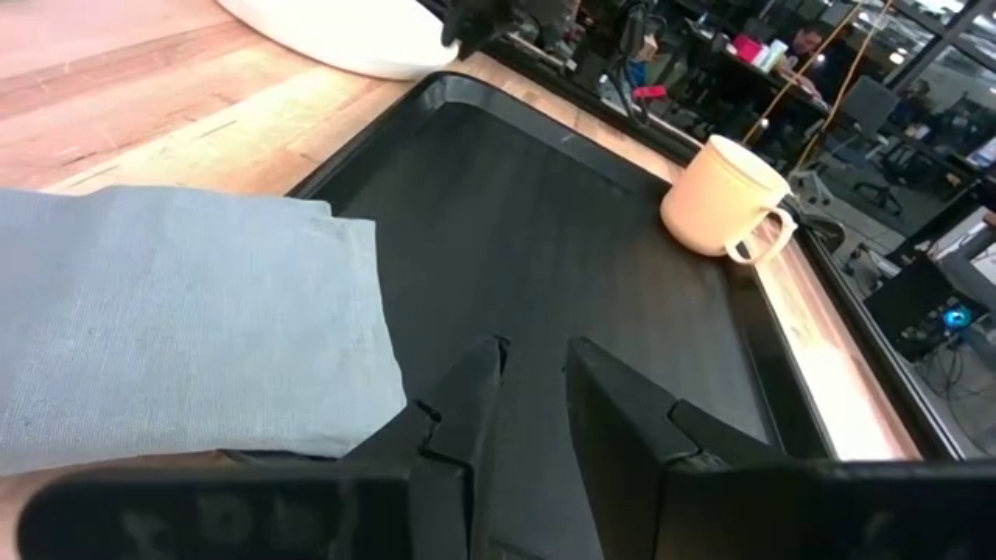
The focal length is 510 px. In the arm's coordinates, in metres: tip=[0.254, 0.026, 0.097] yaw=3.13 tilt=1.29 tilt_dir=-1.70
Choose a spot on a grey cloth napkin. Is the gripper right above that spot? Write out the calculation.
Grey cloth napkin: at (195, 341)
Where the gripper would land: below the image
Gap right in the image: about -0.091 m
Gap up in the image: about 0.056 m
Image right, in the arm's axes = (cos(yaw), sin(yaw)) = (cos(3.13), sin(3.13)) = (-1.000, 0.012)
Image up, in the arm's axes = (-sin(yaw), cos(yaw)) = (-0.012, -1.000)
Move = gap right * image right + gap up * image up = -0.091 * (-1.000, 0.012) + 0.056 * (-0.012, -1.000) = (0.090, -0.057) m
New position = tip + move = (0.254, 0.026) + (0.090, -0.057) = (0.344, -0.031) m
Distance to move = sqrt(0.090^2 + (-0.057)^2) = 0.107 m
Lined up (within 0.02 m)? 0.107 >= 0.02, so no
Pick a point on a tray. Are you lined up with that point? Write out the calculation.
Tray: at (531, 255)
Where the gripper would land: below the image
Gap right in the image: about 0.060 m
Gap up in the image: about 0.215 m
Image right, in the arm's axes = (cos(yaw), sin(yaw)) = (cos(3.13), sin(3.13)) = (-1.000, 0.012)
Image up, in the arm's axes = (-sin(yaw), cos(yaw)) = (-0.012, -1.000)
Move = gap right * image right + gap up * image up = 0.060 * (-1.000, 0.012) + 0.215 * (-0.012, -1.000) = (-0.063, -0.214) m
New position = tip + move = (0.254, 0.026) + (-0.063, -0.214) = (0.191, -0.188) m
Distance to move = sqrt((-0.063)^2 + (-0.214)^2) = 0.223 m
Lined up (within 0.02 m)? 0.223 >= 0.02, so no
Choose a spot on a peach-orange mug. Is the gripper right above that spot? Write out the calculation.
Peach-orange mug: at (727, 192)
Where the gripper would land: below the image
Gap right in the image: about 0.224 m
Gap up in the image: about 0.321 m
Image right, in the arm's axes = (cos(yaw), sin(yaw)) = (cos(3.13), sin(3.13)) = (-1.000, 0.012)
Image up, in the arm's axes = (-sin(yaw), cos(yaw)) = (-0.012, -1.000)
Move = gap right * image right + gap up * image up = 0.224 * (-1.000, 0.012) + 0.321 * (-0.012, -1.000) = (-0.228, -0.318) m
New position = tip + move = (0.254, 0.026) + (-0.228, -0.318) = (0.026, -0.292) m
Distance to move = sqrt((-0.228)^2 + (-0.318)^2) = 0.391 m
Lined up (within 0.02 m)? 0.391 >= 0.02, so no
